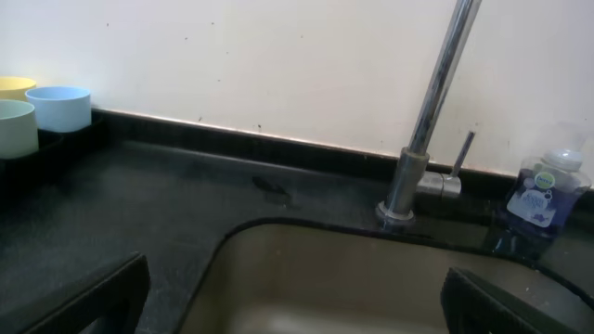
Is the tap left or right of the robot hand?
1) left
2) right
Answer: 2
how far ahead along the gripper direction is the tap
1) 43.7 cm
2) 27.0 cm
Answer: 2
